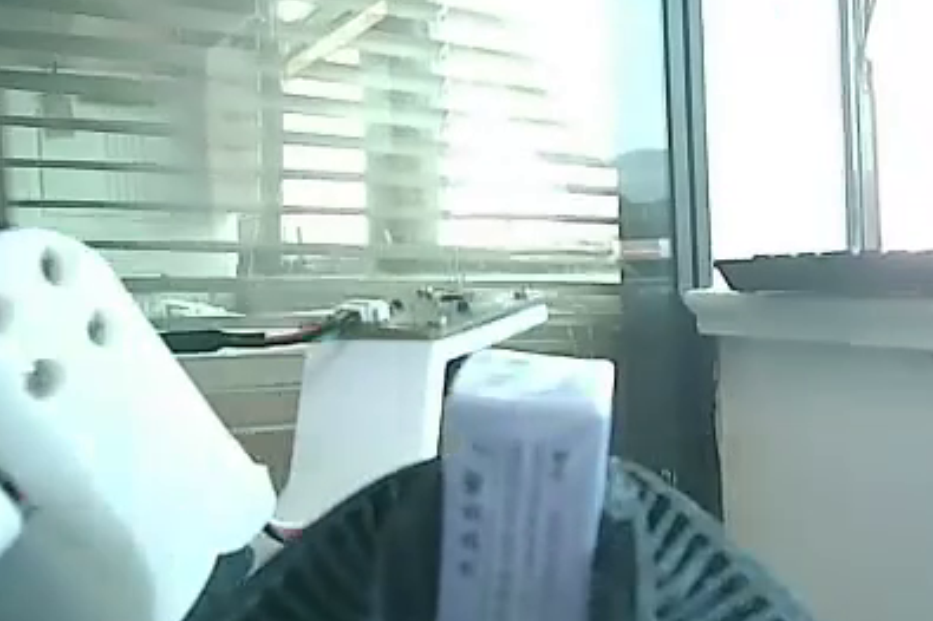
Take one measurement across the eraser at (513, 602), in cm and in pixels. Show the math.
Actual span ~ 1.6 cm
Opposite edges: (437, 598), (588, 607)
Apparent span = sqrt((588 - 437)**2 + (607 - 598)**2) = 151 px
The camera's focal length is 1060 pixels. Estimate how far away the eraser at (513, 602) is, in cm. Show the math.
Distance = focal length * actual span / apparent span = 1060 * 1.6 / 151 = 11.2 cm
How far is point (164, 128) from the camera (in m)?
0.647
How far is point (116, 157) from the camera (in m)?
0.634
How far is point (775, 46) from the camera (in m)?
0.845
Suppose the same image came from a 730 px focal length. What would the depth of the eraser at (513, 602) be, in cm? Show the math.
Distance = focal length * actual span / apparent span = 730 * 1.6 / 151 = 7.7 cm
